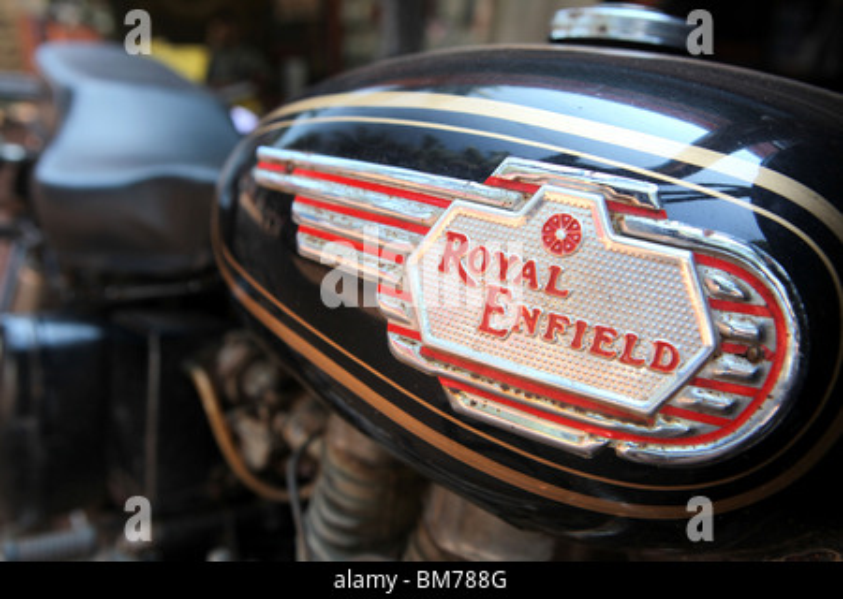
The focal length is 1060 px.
What's the z-distance of the chrome frame of badge at [506, 204] from the camera, in meters? Answer in a sentence.
Answer: Its depth is about 0.427 m.
